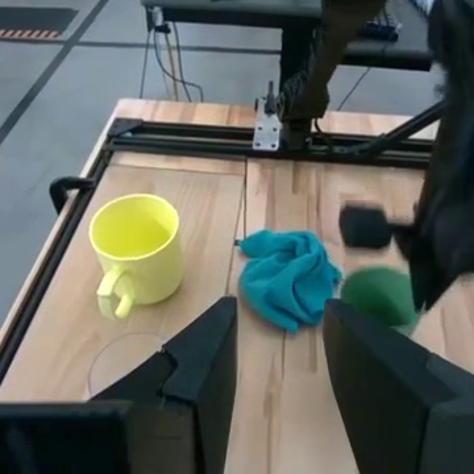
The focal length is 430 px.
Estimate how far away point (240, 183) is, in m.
0.585
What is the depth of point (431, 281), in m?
0.395
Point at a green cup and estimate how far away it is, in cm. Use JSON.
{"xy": [375, 291], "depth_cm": 46.4}
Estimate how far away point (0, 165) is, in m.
2.072
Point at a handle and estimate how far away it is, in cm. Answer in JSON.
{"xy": [112, 277], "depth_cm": 38.9}
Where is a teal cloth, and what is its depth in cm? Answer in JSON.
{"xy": [290, 277], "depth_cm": 58.9}
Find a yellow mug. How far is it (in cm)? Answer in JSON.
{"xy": [136, 238], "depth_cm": 45.8}
